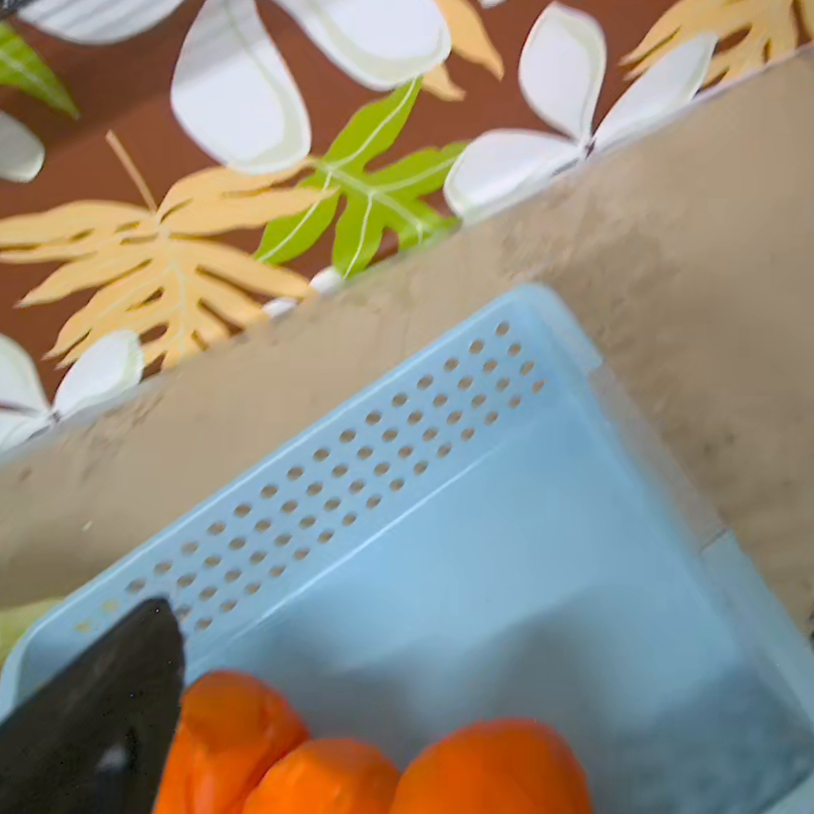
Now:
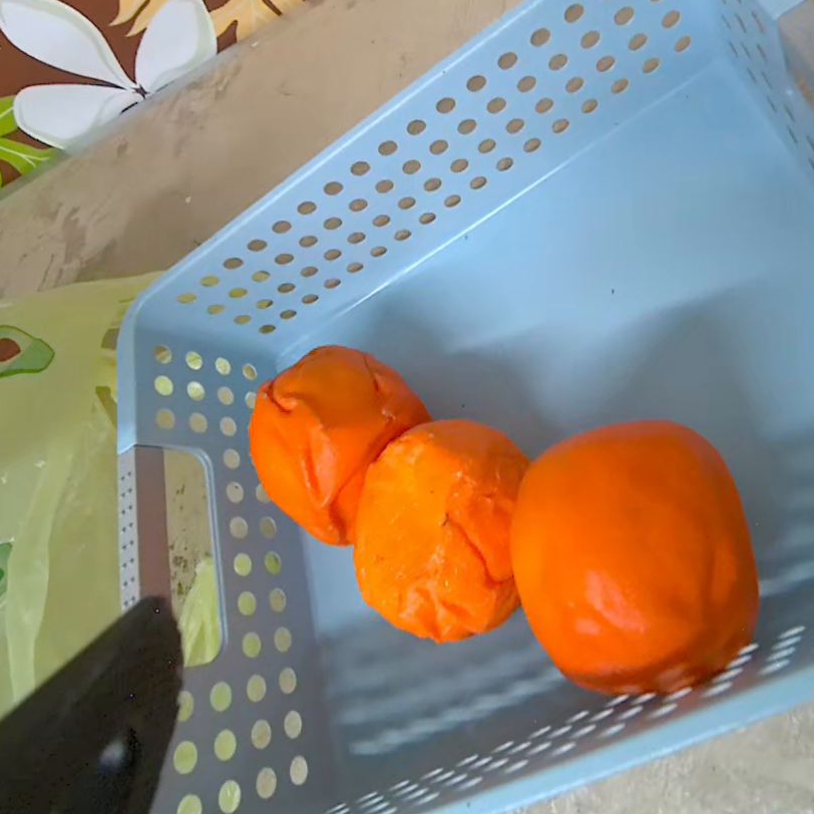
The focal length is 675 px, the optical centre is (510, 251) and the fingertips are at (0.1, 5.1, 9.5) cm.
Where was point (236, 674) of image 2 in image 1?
out of view
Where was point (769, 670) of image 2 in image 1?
out of view
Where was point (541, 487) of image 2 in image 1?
[411, 791]
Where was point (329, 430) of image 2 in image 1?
[213, 755]
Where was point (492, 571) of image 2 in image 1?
out of view
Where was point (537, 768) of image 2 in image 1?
out of view
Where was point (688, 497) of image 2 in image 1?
[539, 787]
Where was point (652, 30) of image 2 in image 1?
[513, 375]
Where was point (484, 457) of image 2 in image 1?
[361, 774]
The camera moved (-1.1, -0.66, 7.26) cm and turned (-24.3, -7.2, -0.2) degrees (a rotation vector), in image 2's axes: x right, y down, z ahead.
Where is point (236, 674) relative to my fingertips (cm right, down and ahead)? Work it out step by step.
Same point in image 1: out of view, so can't triangulate
Depth by eye ≈ 26.0 cm
Right of the camera ≈ -10.6 cm
Down from the camera ≈ 15.2 cm
Offset = (right, down, depth) - fingertips = (-10.6, 15.2, 26.0) - (0.1, 5.1, 9.5) = (-10.7, 10.1, 16.5) cm
Between the fingers? no
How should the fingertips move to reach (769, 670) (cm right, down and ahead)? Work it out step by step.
Same point in image 1: out of view, so can't triangulate
Depth by eye ≈ 16.1 cm
Right of the camera ≈ 6.2 cm
Down from the camera ≈ 9.3 cm
Offset = (right, down, depth) - fingertips = (6.2, 9.3, 16.1) - (0.1, 5.1, 9.5) = (6.1, 4.2, 6.6) cm
Between the fingers? no
